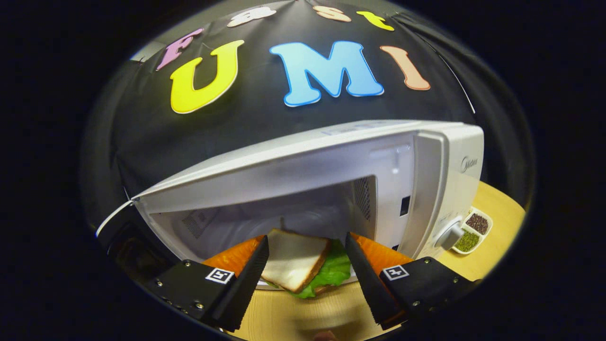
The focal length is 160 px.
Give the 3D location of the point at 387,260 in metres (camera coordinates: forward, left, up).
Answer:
(0.083, -0.060, -0.072)

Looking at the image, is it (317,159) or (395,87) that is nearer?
(317,159)

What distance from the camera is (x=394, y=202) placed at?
109mm

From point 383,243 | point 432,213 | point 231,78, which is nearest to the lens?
point 432,213

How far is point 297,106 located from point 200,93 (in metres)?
0.330

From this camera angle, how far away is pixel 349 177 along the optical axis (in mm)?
98

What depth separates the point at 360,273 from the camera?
8.7cm

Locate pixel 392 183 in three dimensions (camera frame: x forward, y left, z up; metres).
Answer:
(0.102, -0.066, -0.009)

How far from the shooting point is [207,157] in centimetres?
40.8

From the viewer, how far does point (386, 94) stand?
1.346ft

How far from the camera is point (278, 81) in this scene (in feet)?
1.248

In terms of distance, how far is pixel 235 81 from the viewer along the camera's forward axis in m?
0.363

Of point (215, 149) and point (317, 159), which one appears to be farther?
point (215, 149)

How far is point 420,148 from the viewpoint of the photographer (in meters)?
0.086

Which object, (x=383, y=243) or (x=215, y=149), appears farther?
(x=215, y=149)

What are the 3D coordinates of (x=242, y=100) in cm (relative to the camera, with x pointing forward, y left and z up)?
(38.3, 18.8, 24.9)

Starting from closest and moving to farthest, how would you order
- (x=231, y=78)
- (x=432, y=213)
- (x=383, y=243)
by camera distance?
(x=432, y=213) → (x=383, y=243) → (x=231, y=78)

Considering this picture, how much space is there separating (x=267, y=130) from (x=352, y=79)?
0.336m

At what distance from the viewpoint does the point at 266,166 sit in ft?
0.295

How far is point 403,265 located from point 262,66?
0.581m

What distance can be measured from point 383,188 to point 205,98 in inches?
20.51

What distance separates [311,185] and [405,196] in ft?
0.265

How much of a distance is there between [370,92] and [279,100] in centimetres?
29.8
